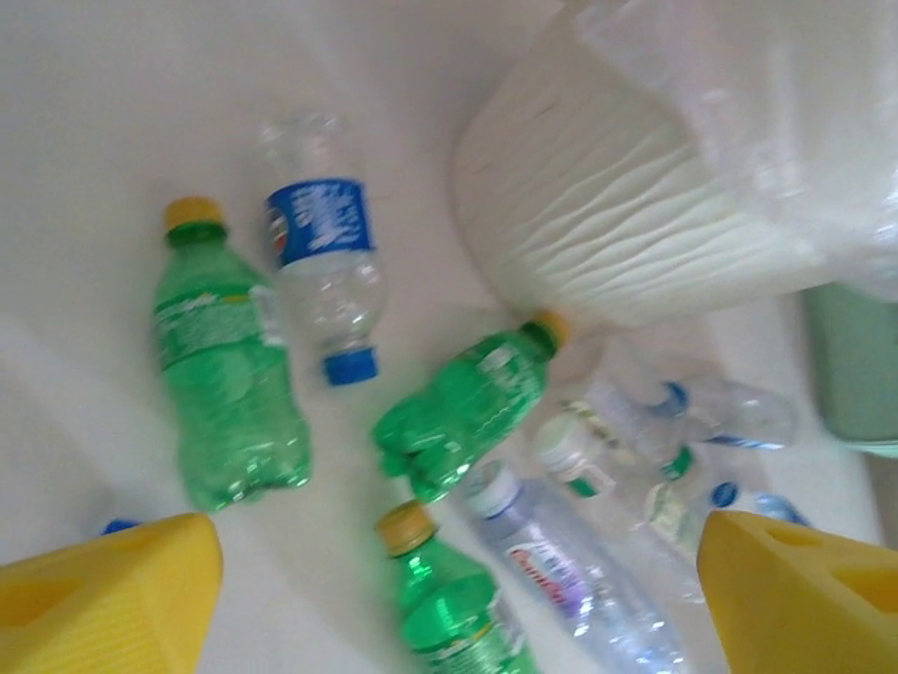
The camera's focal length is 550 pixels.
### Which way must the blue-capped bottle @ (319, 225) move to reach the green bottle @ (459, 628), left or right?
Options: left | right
right

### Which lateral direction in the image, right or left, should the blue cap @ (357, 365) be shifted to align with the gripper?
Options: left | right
right

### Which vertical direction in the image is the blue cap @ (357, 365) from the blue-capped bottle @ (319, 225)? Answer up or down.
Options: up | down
down

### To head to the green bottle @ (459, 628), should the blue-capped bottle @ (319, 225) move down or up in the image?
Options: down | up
down

